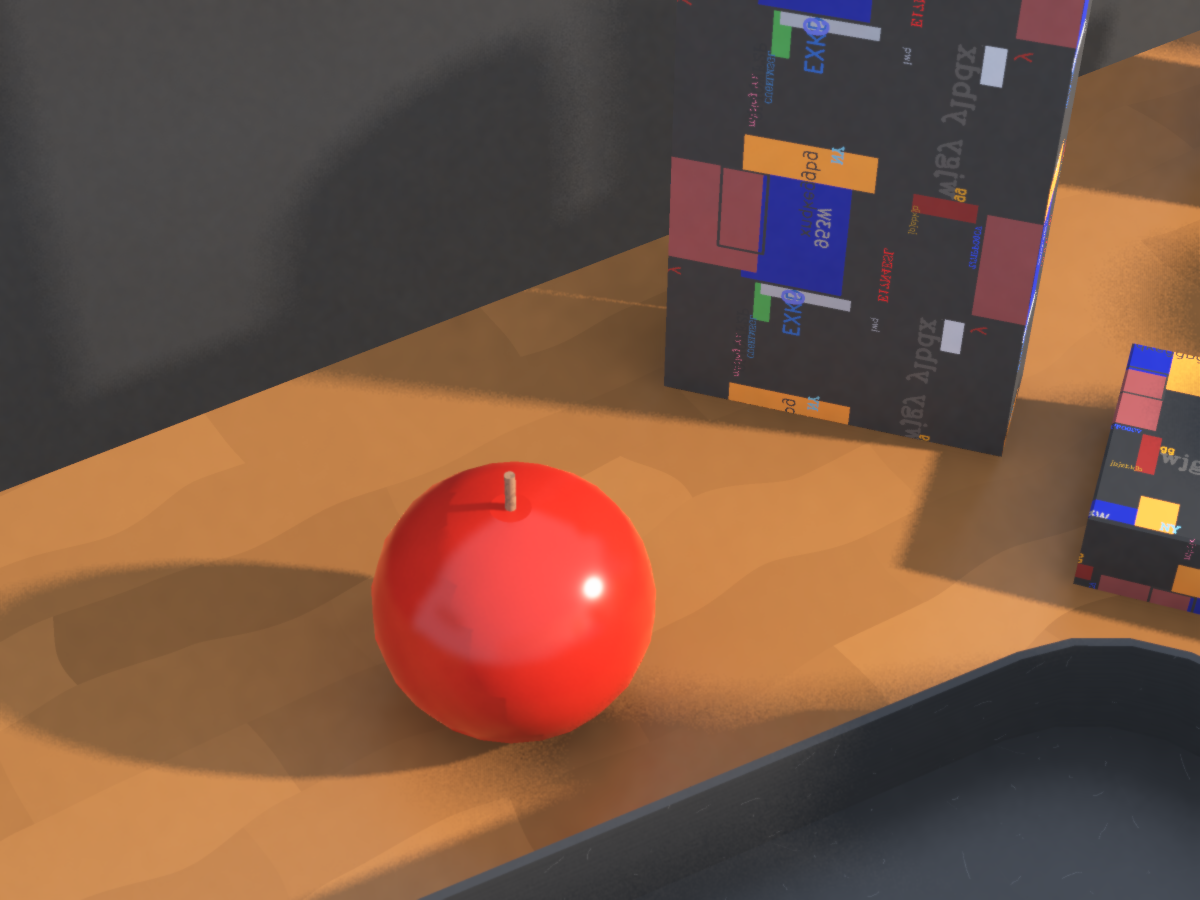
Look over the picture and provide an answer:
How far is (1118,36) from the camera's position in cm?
100.2

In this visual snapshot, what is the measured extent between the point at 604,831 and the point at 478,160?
423 millimetres

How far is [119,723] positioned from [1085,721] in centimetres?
23.5

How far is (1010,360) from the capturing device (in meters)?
0.564

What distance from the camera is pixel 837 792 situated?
0.489 metres

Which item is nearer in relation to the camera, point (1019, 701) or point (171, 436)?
point (1019, 701)

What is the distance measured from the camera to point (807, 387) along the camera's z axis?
592 millimetres

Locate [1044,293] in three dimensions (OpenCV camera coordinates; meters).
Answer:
(0.135, -0.048, 0.642)

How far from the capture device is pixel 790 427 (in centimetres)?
59.7

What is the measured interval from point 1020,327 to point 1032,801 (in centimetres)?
13.0

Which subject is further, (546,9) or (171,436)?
(546,9)

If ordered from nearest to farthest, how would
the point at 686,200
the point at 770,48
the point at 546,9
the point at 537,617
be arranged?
1. the point at 537,617
2. the point at 770,48
3. the point at 686,200
4. the point at 546,9

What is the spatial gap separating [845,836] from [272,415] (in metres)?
0.211

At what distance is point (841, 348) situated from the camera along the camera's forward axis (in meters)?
0.579

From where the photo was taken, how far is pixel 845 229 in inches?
21.76

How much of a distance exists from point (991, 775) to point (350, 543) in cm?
17.8

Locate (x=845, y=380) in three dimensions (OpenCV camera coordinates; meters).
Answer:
(0.068, -0.019, 0.587)

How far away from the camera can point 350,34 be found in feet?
2.481

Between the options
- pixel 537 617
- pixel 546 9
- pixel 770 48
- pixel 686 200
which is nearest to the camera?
pixel 537 617

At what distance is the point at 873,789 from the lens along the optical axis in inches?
19.51

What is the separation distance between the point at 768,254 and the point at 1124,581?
0.415ft

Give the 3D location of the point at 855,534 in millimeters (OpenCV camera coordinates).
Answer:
(68, 23, 566)
